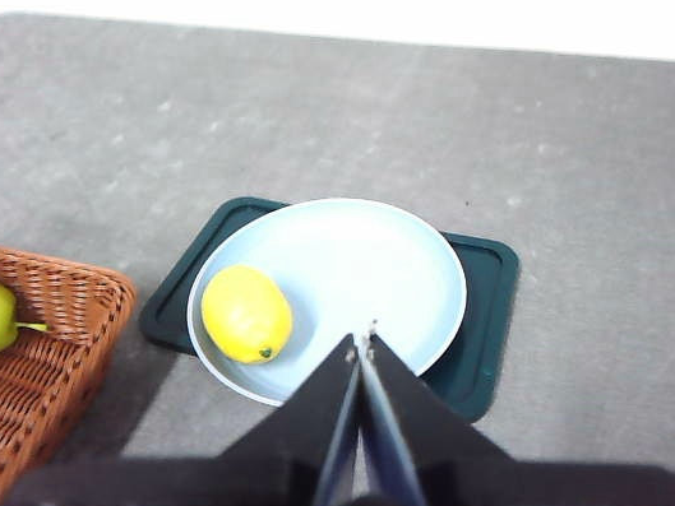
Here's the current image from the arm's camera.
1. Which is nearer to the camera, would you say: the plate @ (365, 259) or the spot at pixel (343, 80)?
plate @ (365, 259)
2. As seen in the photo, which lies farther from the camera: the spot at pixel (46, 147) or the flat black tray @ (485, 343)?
spot at pixel (46, 147)
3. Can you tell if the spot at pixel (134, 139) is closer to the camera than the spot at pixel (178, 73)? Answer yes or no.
yes
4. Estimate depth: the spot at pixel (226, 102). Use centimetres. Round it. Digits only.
68
